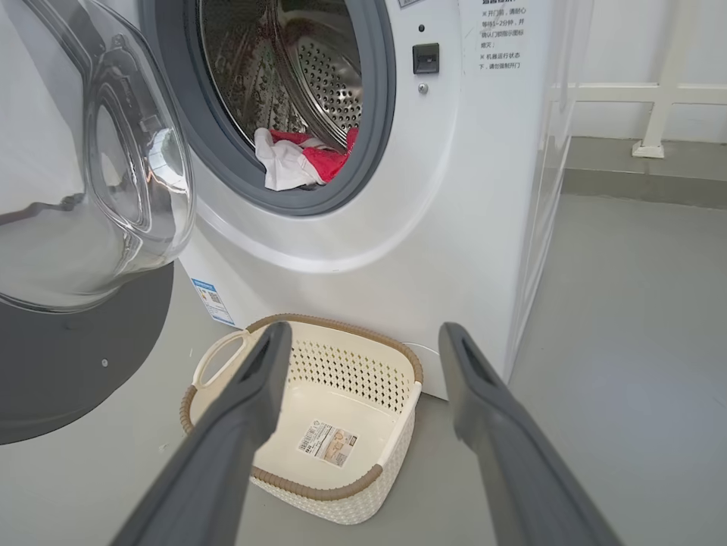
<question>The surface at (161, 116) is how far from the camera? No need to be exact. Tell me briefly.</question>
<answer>37 cm, roughly.</answer>
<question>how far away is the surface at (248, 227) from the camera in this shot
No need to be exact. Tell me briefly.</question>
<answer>Approximately 55 cm.</answer>
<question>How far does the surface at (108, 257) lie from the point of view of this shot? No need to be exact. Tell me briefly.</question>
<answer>I'd estimate 30 cm.</answer>
